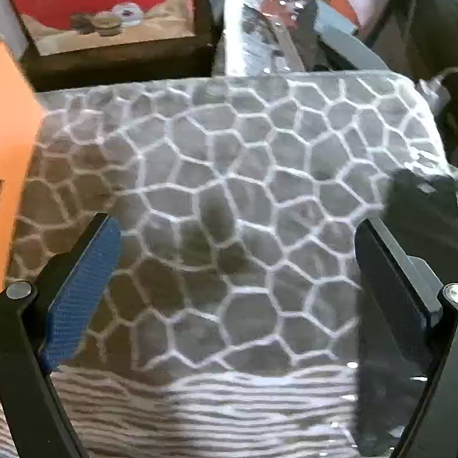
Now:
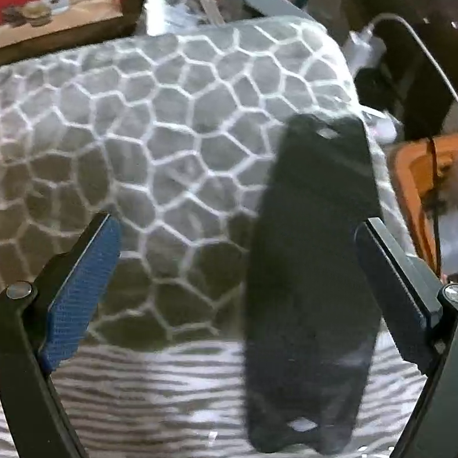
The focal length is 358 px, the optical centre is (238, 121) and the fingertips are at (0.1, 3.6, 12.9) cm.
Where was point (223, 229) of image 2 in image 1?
[342, 269]
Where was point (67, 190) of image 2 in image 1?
[190, 225]
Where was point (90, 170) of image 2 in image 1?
[212, 207]
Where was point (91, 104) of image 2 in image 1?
[208, 140]
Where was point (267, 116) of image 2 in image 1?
[375, 168]
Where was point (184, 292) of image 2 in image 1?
[308, 324]
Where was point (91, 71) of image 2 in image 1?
[204, 105]
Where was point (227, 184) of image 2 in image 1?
[344, 229]
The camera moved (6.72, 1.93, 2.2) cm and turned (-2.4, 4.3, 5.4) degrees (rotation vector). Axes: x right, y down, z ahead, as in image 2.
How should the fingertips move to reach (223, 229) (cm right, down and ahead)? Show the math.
Match in image 1: (342, 269)
Lens distortion: too large to triangulate
Depth by eye ≈ 19.5 cm
Right of the camera ≈ -0.9 cm
Down from the camera ≈ 6.1 cm
Offset = (right, down, depth) - fingertips = (-0.9, 6.1, 19.5) - (0.1, 3.6, 12.9) = (-1.0, 2.5, 6.6) cm
If I closed now, would that point be between the fingertips? no
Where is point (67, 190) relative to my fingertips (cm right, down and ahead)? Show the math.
Match in image 1: (190, 225)
Lens distortion: too large to triangulate
Depth by eye ≈ 21.1 cm
Right of the camera ≈ -11.1 cm
Down from the camera ≈ 4.5 cm
Offset = (right, down, depth) - fingertips = (-11.1, 4.5, 21.1) - (0.1, 3.6, 12.9) = (-11.2, 0.9, 8.2) cm
If I closed now, would that point be between the fingertips? no
